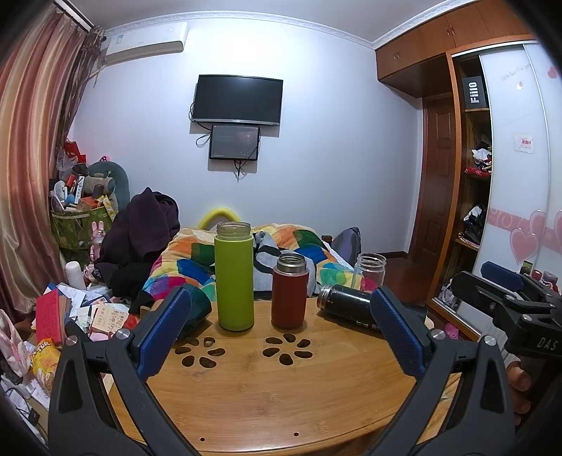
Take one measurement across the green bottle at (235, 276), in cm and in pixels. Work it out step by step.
Actual span ≈ 5.8 cm
Opposite edges: (215, 276), (252, 276)
Apparent span = 252 - 215 = 37 px
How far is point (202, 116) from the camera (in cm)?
151.2
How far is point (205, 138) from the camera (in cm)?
162.0
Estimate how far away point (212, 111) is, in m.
1.517
